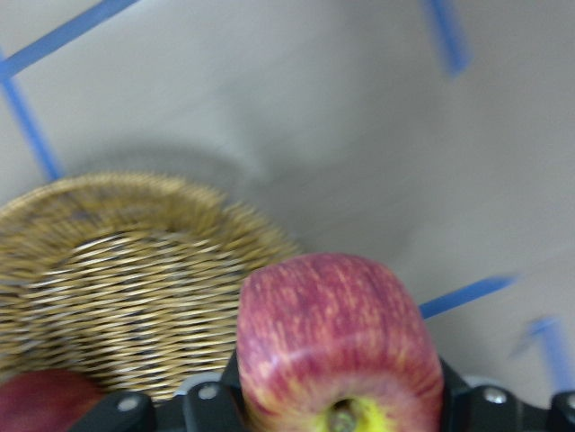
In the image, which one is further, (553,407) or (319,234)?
(319,234)

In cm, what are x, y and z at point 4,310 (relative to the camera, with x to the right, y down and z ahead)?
(-18.1, 6.0, 26.2)

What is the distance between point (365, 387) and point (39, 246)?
0.736 feet

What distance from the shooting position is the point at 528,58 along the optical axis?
234mm

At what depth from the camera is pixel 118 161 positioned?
257 mm

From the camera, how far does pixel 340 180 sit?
25.1 cm

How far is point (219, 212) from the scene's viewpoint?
23.8cm

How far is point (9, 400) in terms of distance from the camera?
22.2 cm

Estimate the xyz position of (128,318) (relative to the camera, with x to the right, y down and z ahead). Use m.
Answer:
(-0.101, 0.064, 0.259)

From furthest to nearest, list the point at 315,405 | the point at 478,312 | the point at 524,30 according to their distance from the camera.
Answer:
1. the point at 478,312
2. the point at 524,30
3. the point at 315,405

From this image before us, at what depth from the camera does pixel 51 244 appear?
249 mm

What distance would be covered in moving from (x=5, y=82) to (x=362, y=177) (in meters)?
0.226

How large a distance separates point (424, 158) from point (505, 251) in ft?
0.244

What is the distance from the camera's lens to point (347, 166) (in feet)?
0.819

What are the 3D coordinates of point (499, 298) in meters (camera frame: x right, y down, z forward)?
(0.127, 0.051, 0.253)

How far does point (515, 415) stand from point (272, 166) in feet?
0.599

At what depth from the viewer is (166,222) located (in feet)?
0.814

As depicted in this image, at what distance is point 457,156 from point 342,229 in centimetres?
8.0

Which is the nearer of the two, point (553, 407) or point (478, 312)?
point (553, 407)

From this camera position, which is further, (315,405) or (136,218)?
(136,218)

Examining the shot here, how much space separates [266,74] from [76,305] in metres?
0.185

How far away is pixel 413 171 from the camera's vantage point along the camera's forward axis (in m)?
0.248

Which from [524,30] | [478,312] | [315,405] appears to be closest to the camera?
[315,405]
